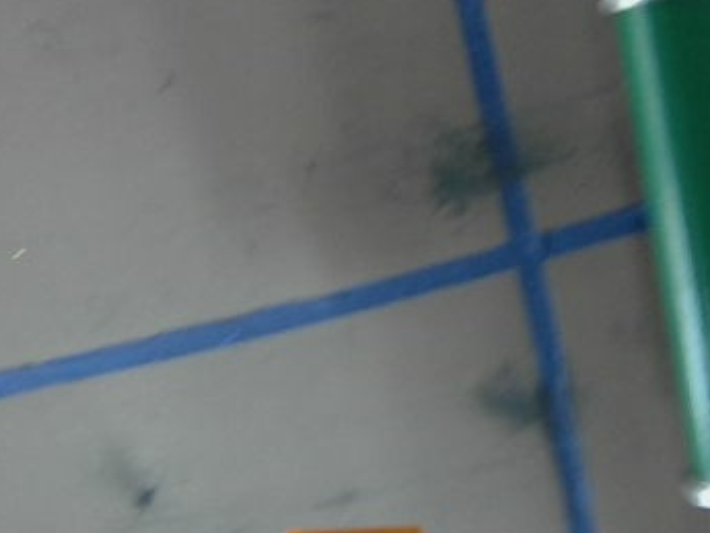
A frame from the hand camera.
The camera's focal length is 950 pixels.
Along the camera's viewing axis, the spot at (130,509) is 14.6 inches out.
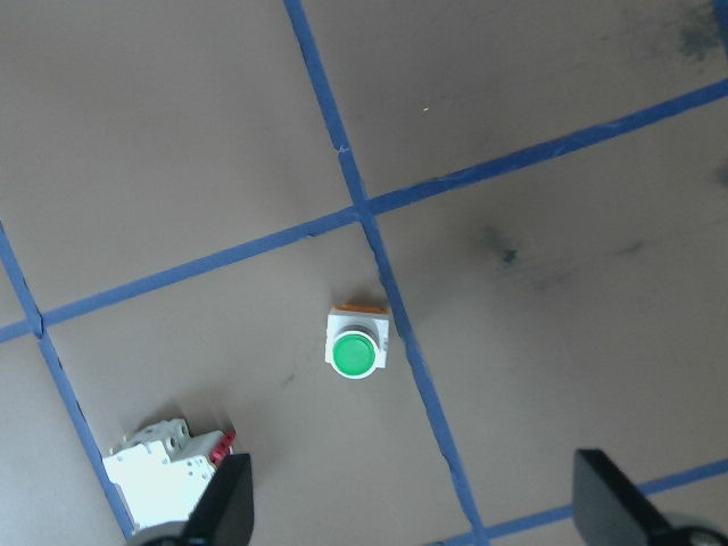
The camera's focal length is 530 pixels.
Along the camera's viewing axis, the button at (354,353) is 10.9 inches out.
